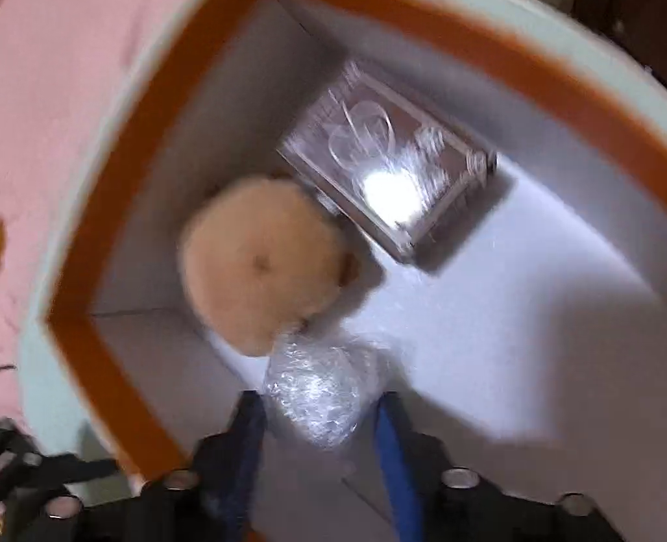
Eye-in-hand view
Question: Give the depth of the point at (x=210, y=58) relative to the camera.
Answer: 11 centimeters

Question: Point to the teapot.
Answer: Not found

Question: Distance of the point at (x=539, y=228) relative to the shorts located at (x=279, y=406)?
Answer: Shorts not visible

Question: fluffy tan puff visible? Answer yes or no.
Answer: Yes

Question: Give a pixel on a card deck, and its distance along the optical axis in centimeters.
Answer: (x=389, y=173), 11 centimeters

